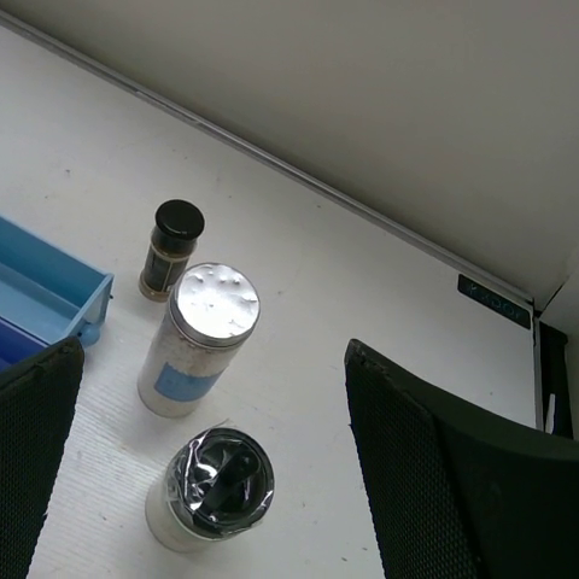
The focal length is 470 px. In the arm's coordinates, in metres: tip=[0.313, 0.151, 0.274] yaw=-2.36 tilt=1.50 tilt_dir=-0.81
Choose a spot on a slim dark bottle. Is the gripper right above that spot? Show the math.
Slim dark bottle: at (179, 220)
Spot straight below the gripper: (123, 506)
Error right in the image ≈ 0.006 m
Error up in the image ≈ 0.199 m
Image right, in the arm's axes = (cos(yaw), sin(yaw)) = (cos(-2.36), sin(-2.36)) = (-0.710, -0.704)
Image up, in the arm's axes = (-sin(yaw), cos(yaw)) = (0.704, -0.710)
Move = error right × image right + error up × image up = 0.006 × (-0.710, -0.704) + 0.199 × (0.704, -0.710) = (0.136, -0.146) m
Target = tip + move = (0.313, 0.151) + (0.136, -0.146) = (0.449, 0.005) m
Length of the move = √(0.136² + (-0.146)²) = 0.200 m
Lined up (within 0.02 m)? 0.200 ≥ 0.02, so no
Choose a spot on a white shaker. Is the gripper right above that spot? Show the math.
White shaker: at (214, 308)
Spot straight below the gripper: (123, 506)
Error right in the image ≈ 0.029 m
Error up in the image ≈ 0.091 m
Image right, in the arm's axes = (cos(yaw), sin(yaw)) = (cos(-2.36), sin(-2.36)) = (-0.710, -0.704)
Image up, in the arm's axes = (-sin(yaw), cos(yaw)) = (0.704, -0.710)
Move = error right × image right + error up × image up = 0.029 × (-0.710, -0.704) + 0.091 × (0.704, -0.710) = (0.043, -0.085) m
Target = tip + move = (0.313, 0.151) + (0.043, -0.085) = (0.356, 0.066) m
Length of the move = √(0.043² + (-0.085)²) = 0.095 m
Lined up (within 0.02 m)? 0.095 ≥ 0.02, so no
